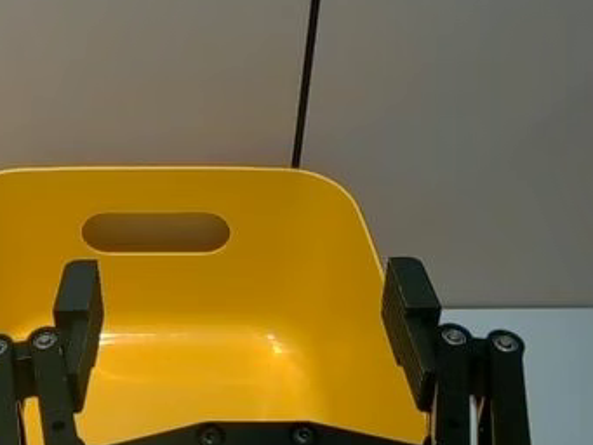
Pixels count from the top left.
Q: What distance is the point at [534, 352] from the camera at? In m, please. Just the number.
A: 0.450
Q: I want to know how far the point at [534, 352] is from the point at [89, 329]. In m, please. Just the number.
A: 0.356
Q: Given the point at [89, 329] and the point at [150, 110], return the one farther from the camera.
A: point at [150, 110]
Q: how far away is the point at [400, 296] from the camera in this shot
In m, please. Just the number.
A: 0.167
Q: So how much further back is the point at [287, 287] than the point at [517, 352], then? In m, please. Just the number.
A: 0.250
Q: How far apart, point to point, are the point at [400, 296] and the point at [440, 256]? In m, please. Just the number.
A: 0.271
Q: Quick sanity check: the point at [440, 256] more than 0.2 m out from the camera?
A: Yes.
